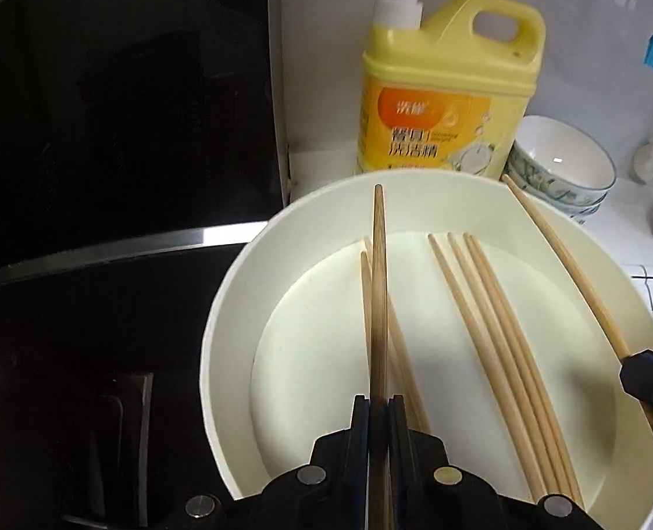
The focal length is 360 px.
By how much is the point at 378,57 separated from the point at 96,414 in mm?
327

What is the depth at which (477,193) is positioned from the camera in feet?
0.86

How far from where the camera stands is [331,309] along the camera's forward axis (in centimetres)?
24.4

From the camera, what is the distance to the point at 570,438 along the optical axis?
0.17m

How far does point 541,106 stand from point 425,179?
198 millimetres

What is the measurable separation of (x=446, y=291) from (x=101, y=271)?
1.067 feet

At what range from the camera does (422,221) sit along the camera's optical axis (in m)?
0.28

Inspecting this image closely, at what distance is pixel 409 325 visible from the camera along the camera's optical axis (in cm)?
23.5

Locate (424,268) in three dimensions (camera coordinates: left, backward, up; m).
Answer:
(-0.074, -0.266, -0.002)

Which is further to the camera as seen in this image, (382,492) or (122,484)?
(122,484)

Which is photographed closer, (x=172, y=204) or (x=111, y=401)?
(x=111, y=401)

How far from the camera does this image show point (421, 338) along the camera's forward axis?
22.7cm

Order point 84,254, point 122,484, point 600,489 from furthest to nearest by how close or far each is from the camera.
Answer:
point 84,254 → point 122,484 → point 600,489

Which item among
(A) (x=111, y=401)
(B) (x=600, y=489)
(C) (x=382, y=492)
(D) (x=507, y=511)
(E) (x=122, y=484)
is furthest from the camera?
(A) (x=111, y=401)

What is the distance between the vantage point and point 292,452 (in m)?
0.18

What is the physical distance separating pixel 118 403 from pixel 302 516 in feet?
0.75

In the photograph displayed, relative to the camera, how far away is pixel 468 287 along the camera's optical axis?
0.830ft

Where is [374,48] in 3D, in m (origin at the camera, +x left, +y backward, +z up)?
(-0.027, -0.214, 0.152)

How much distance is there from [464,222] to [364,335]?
130 mm

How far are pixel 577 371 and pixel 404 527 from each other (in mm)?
223

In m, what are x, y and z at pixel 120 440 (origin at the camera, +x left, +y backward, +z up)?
(0.155, -0.204, -0.117)

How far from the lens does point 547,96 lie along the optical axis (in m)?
0.30
